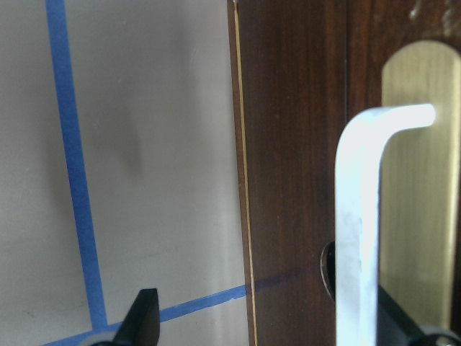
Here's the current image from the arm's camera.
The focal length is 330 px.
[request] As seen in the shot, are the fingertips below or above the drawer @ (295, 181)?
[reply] The fingertips appear below the drawer @ (295, 181) in the shot.
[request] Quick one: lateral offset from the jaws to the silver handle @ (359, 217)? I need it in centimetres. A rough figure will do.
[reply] 3 cm right, roughly.
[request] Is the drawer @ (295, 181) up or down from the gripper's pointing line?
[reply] Move up.
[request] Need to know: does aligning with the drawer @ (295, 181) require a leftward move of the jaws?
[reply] No.
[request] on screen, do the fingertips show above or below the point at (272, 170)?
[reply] The fingertips appear below the point at (272, 170) in the image.
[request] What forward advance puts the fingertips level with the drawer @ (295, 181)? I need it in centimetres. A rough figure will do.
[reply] 4 cm along the approach axis.
